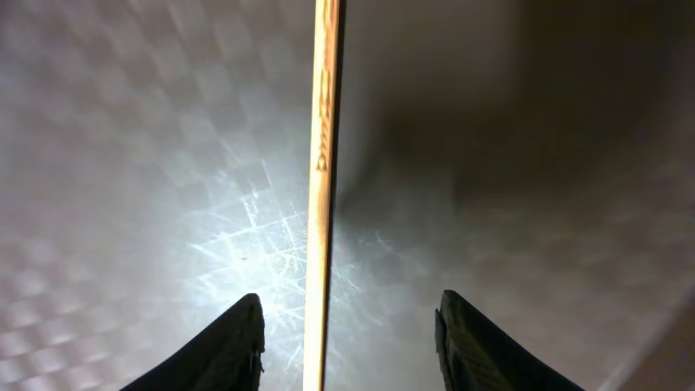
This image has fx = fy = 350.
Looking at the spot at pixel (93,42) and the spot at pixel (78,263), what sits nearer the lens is the spot at pixel (93,42).
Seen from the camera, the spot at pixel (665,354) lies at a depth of 137 millimeters.
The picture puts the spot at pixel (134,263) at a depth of 147 millimeters.
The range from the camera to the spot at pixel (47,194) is 144 millimeters.
